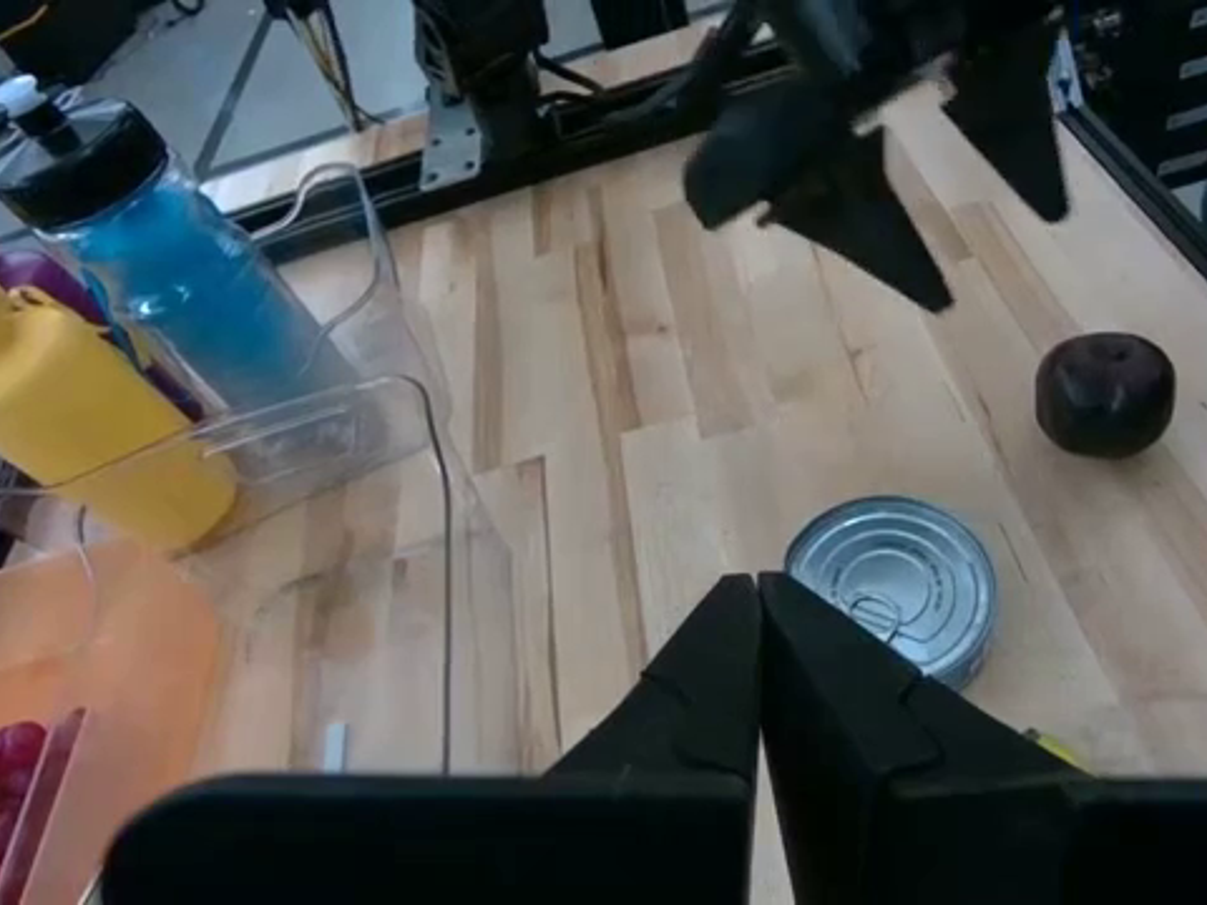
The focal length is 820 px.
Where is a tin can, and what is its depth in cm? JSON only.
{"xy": [886, 554], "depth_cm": 33.5}
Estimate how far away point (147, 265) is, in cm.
37.1
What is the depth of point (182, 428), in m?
0.45
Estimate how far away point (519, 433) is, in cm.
46.8
